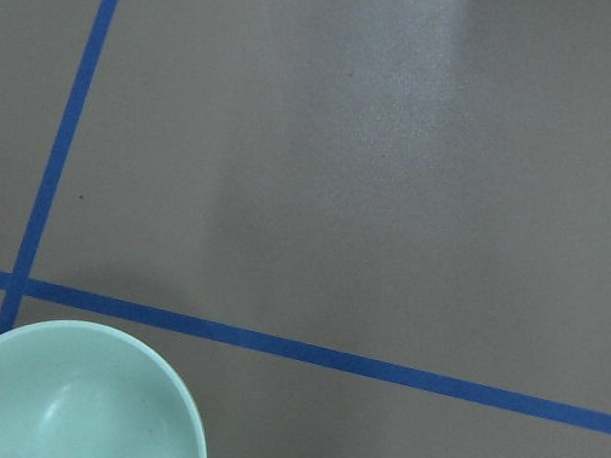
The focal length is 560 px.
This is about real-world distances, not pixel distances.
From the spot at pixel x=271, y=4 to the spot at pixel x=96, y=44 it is 0.110 meters.
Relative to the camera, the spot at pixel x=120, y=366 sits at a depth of 0.288 meters.
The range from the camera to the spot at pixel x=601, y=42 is 0.337 meters.
